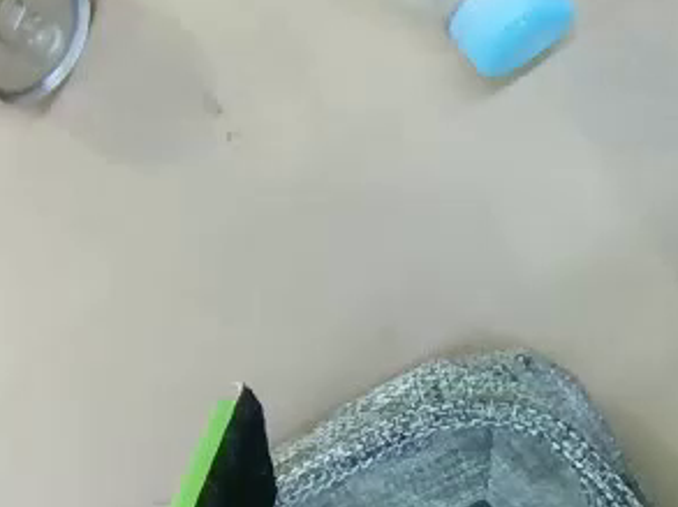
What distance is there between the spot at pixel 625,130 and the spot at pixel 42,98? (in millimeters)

roughly 198 mm

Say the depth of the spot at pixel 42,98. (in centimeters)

roughly 28.4 cm

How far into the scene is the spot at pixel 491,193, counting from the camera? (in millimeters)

roughly 239 mm

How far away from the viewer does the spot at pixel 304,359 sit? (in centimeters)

roughly 25.4 cm

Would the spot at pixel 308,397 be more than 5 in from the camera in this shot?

yes

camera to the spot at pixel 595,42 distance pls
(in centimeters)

roughly 23.2 cm

